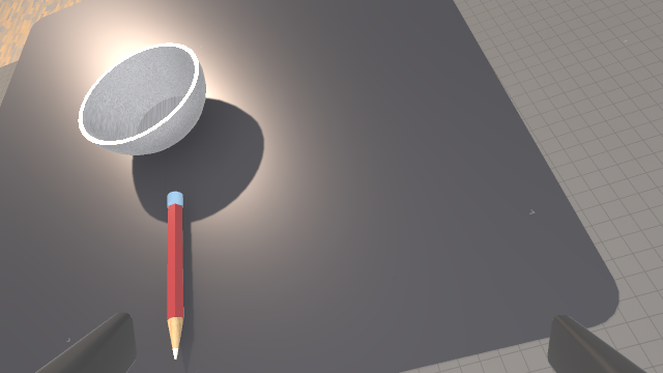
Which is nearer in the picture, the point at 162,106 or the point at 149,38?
the point at 162,106

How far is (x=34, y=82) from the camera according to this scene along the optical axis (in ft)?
1.319

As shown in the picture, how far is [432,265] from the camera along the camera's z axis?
0.206 m

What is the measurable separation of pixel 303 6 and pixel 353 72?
0.313ft

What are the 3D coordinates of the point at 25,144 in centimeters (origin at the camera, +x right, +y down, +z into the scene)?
(-25.2, -3.5, 35.3)

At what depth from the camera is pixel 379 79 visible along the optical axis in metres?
0.280

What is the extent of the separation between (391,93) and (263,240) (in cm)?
12.1

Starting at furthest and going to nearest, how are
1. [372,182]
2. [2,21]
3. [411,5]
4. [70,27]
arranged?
[2,21] > [70,27] > [411,5] > [372,182]

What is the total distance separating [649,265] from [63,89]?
0.439 m

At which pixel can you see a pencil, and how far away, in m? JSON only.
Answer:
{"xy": [175, 269], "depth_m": 0.236}

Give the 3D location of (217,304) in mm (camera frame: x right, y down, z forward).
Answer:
(-61, 62, 227)

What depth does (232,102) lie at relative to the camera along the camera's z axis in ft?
1.013

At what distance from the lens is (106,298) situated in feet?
0.817

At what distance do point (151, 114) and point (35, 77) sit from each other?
17.6cm

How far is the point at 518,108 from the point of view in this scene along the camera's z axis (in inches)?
9.41

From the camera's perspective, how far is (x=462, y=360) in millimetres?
181

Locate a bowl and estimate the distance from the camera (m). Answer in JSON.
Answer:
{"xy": [145, 101], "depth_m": 0.324}

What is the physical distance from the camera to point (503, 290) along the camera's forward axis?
19.1cm

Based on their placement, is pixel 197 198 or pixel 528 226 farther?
pixel 197 198
